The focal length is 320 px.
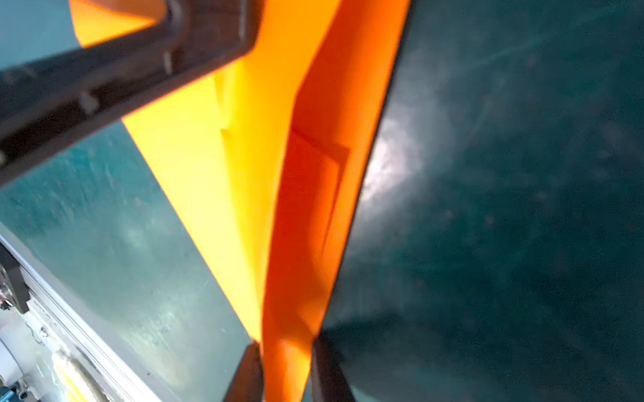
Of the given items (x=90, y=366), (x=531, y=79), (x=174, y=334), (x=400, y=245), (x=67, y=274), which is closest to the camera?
(x=531, y=79)

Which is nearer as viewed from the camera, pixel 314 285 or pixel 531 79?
pixel 531 79

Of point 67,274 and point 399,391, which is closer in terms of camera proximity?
point 399,391

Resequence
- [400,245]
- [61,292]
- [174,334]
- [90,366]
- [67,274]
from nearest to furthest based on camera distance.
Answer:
[400,245]
[174,334]
[67,274]
[61,292]
[90,366]

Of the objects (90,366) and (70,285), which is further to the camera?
(90,366)

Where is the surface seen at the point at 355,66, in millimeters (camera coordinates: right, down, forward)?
(6, -22, 56)

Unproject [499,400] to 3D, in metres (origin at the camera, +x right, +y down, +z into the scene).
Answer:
(0.037, 0.039, 0.076)

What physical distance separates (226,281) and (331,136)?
0.065 m

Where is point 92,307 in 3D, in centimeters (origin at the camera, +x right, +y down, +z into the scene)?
(-14.9, 6.5, 19.9)

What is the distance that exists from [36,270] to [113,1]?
0.255 meters

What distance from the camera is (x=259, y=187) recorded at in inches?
2.95

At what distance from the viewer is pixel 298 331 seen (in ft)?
0.306

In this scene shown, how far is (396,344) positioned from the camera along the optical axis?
0.273 ft

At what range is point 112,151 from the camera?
0.108 m

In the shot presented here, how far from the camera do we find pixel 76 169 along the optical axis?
0.423 feet

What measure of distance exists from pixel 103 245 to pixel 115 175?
2.08 inches

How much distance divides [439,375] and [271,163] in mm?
60

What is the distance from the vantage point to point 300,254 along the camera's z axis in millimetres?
81

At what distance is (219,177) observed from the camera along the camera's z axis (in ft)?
0.279

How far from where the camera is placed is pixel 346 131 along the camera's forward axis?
6.2 cm

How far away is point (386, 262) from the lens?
74 millimetres

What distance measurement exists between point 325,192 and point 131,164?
0.077 m

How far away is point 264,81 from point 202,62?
1.4 cm
